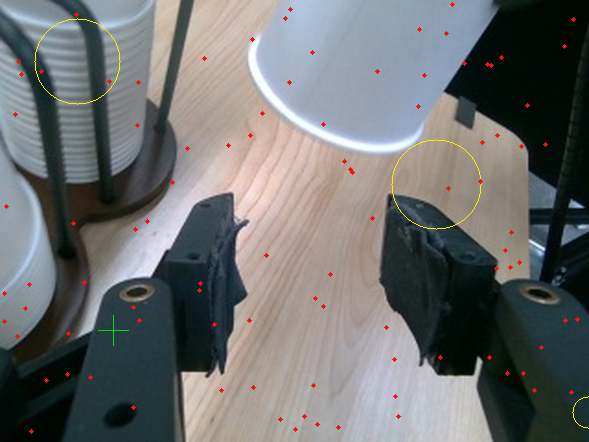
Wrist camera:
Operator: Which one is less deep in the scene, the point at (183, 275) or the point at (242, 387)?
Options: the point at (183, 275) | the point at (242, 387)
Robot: the point at (183, 275)
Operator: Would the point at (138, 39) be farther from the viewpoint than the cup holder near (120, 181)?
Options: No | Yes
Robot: No
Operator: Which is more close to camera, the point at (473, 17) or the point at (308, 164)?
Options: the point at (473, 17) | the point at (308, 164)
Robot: the point at (473, 17)
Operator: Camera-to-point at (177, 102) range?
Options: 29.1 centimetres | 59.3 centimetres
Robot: 29.1 centimetres
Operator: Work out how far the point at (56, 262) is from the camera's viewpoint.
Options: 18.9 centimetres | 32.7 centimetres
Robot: 18.9 centimetres
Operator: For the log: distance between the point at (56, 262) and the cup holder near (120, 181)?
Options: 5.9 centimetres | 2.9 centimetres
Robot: 5.9 centimetres
